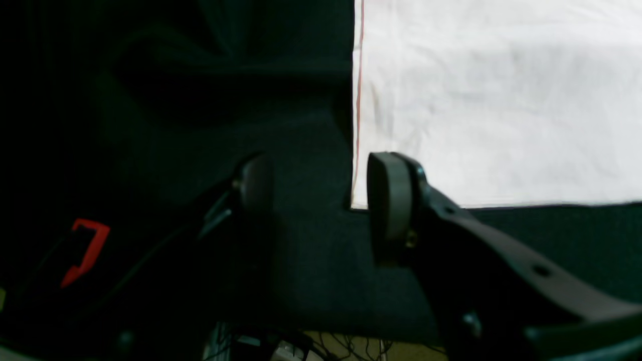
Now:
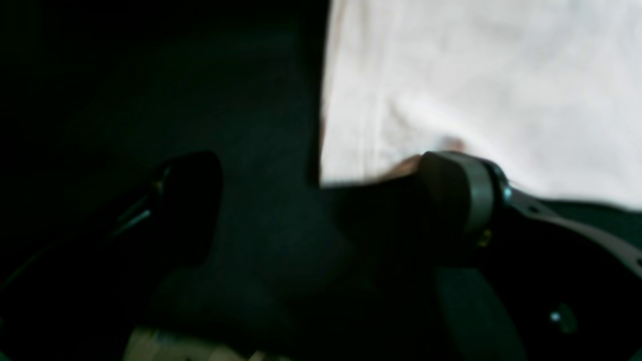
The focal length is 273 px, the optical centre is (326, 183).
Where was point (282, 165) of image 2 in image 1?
[330, 201]
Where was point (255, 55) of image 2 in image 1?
[303, 128]
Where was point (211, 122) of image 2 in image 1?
[278, 176]
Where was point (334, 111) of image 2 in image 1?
[362, 161]
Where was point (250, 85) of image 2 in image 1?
[302, 149]
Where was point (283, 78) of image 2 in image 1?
[324, 142]
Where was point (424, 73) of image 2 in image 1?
[420, 130]
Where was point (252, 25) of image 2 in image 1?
[298, 108]
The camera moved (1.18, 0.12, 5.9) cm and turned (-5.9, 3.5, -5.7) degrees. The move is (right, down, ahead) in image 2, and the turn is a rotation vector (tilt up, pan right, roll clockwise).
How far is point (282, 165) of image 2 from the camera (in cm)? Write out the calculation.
In image 1: (330, 201)
Lens distortion: small
Corrected for the turn = (330, 201) rotated by (5.9, -3.5, 5.7) degrees = (313, 172)
Shift in x = 313 - 282 = 31 px
Pixels from centre = 313 - 326 = -13 px
Depth = (focal length * move right - pixels from centre * move ahead) / shift = (273 * 1.18 - (-13) * 5.9) / 31 = (322.14 - (-76.7)) / 31 = 398.84 / 31 = 12.9 cm
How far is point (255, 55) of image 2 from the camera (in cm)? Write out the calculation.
In image 1: (303, 128)
Lens distortion: small
Corrected for the turn = (303, 128) rotated by (5.9, -3.5, 5.7) degrees = (292, 95)
Shift in y = 95 - 55 = 40 px
Pixels from centre = 95 - 183 = -88 px
Depth = (focal length * move down - pixels from centre * move ahead) / shift = (273 * 0.12 - (-88) * 5.9) / 40 = (32.76 - (-519.2)) / 40 = 551.96 / 40 = 13.8 cm
